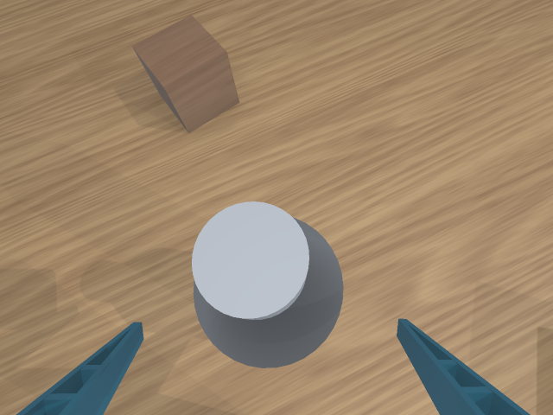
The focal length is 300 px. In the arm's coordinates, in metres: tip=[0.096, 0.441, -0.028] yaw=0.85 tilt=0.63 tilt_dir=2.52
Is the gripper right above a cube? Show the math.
Cube: pixel (189, 72)
Going straight down, the gripper lands at: (276, 328)
Error right in the picture ~ -0.070 m
Error up in the picture ~ 0.197 m
Picture right, in the arm's axes = (cos(yaw), sin(yaw)) = (cos(0.85), sin(0.85)) = (0.660, 0.751)
Picture up, in the arm's axes = (-sin(yaw), cos(yaw)) = (-0.751, 0.660)
Move = error right * picture right + error up * picture up = -0.070 * (0.660, 0.751) + 0.197 * (-0.751, 0.660) = (-0.194, 0.077) m
New position = tip + move = (0.096, 0.441) + (-0.194, 0.077) = (-0.098, 0.518) m
Length of the move = sqrt((-0.194)**2 + 0.077**2) = 0.209 m
Lined up (within 0.02 m)? 0.209 >= 0.02, so no
